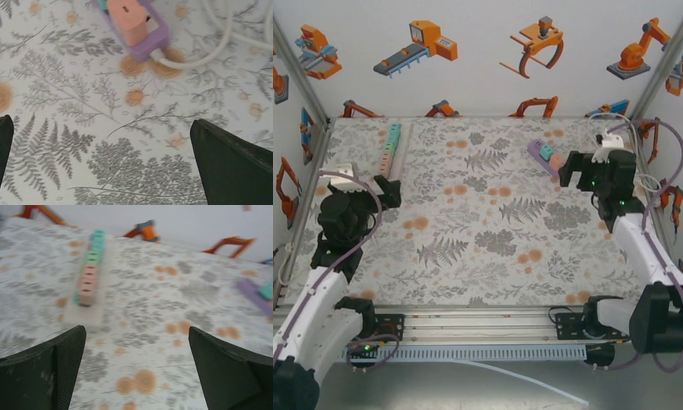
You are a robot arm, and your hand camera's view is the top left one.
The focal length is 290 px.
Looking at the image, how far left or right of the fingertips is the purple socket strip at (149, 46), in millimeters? right 50
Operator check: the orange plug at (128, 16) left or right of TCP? right
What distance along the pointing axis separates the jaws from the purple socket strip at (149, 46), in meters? 0.153
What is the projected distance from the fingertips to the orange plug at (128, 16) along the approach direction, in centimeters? 15.1
